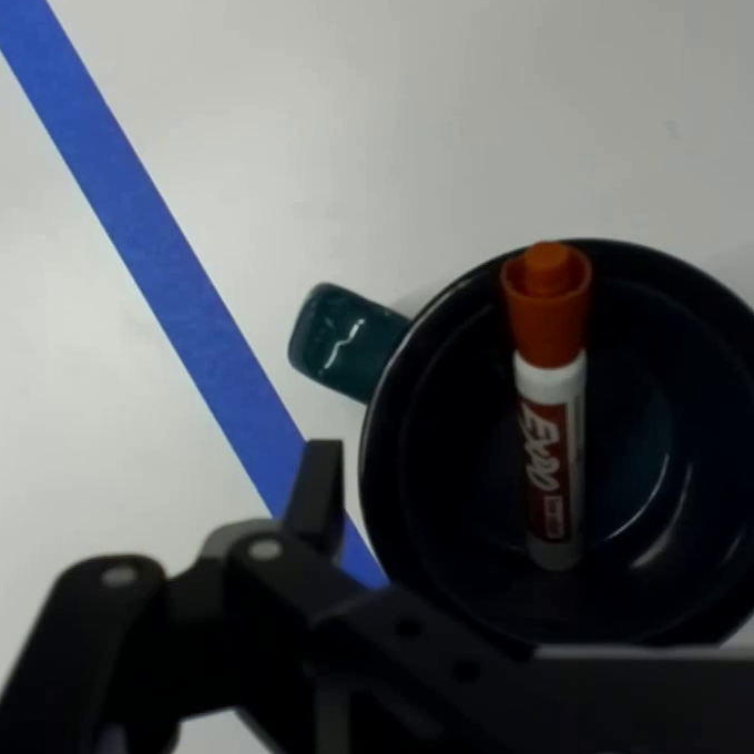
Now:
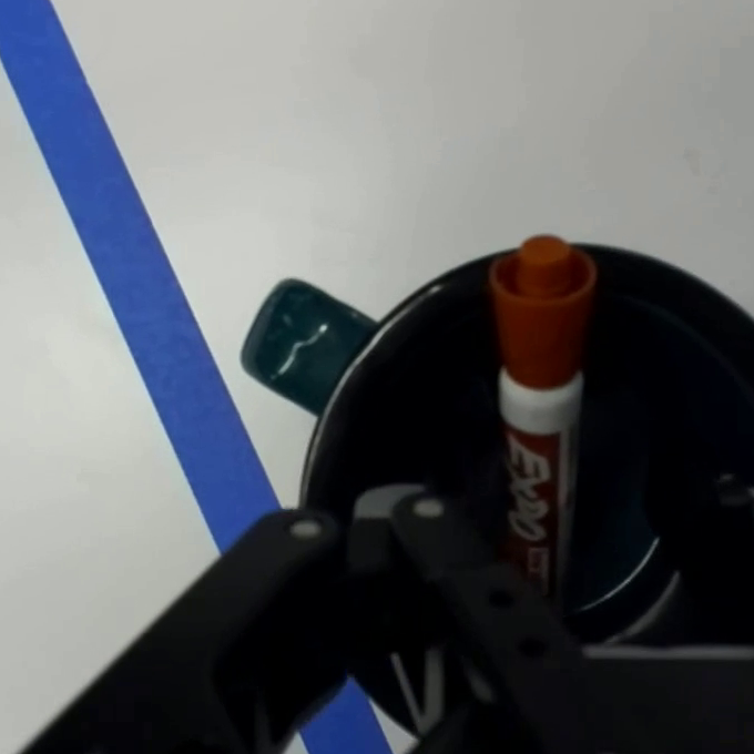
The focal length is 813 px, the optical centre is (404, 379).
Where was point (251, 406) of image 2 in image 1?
[290, 390]
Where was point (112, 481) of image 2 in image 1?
[170, 465]
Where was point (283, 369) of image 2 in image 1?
[328, 365]
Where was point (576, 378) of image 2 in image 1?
[579, 356]
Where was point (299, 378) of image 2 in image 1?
[344, 373]
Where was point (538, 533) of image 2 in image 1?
[552, 484]
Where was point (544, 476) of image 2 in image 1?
[555, 438]
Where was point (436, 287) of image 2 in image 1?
[454, 288]
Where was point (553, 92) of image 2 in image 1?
[539, 74]
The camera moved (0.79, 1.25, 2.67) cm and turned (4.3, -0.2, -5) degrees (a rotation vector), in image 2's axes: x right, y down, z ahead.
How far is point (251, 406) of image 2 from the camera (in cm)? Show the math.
Match in image 1: (290, 390)
Lens distortion: small
Corrected for the turn = (290, 390) rotated by (-4.3, 0.2, 5) degrees = (289, 441)
Disparity in x = 289 − 251 = 38 px
Pixels from centre = 289 − 404 = -115 px
Depth = (focal length × move right − pixels from centre × move ahead) ÷ disparity = (813 × 0.79 − (-115) × 2.67) ÷ 38 = (642.27 − (-307.05)) ÷ 38 = 949.32 ÷ 38 = 25.0 cm
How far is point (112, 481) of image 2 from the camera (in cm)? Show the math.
Match in image 1: (170, 465)
Lens distortion: small
Corrected for the turn = (170, 465) rotated by (-4.3, 0.2, 5) degrees = (161, 506)
Disparity in x = 161 − 112 = 49 px
Pixels from centre = 161 − 404 = -243 px
Depth = (focal length × move right − pixels from centre × move ahead) ÷ disparity = (813 × 0.79 − (-243) × 2.67) ÷ 49 = (642.27 − (-648.81)) ÷ 49 = 1291.08 ÷ 49 = 26.3 cm
